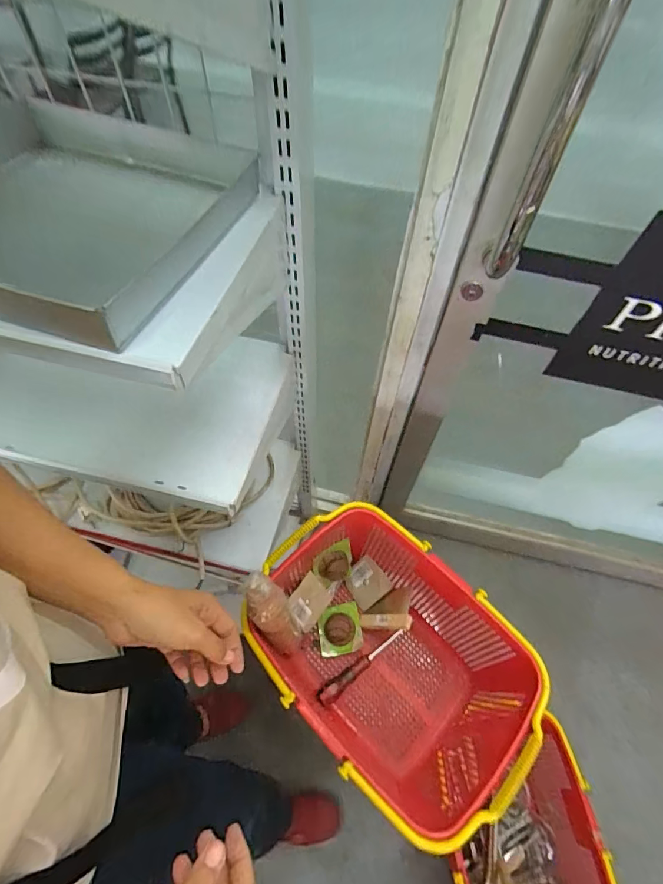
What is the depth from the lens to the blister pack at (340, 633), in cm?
78.0
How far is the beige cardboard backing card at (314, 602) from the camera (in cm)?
74.7
